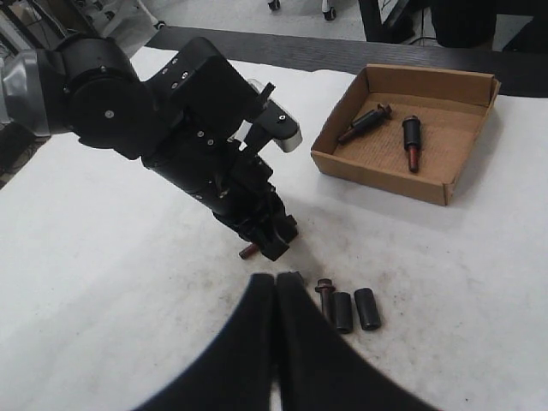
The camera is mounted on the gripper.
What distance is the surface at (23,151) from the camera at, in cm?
200
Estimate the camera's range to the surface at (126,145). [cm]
31
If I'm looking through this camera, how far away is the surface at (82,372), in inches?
18
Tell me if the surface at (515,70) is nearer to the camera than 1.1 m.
Yes
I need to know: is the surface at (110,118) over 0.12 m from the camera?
Yes
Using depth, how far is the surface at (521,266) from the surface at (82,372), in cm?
45
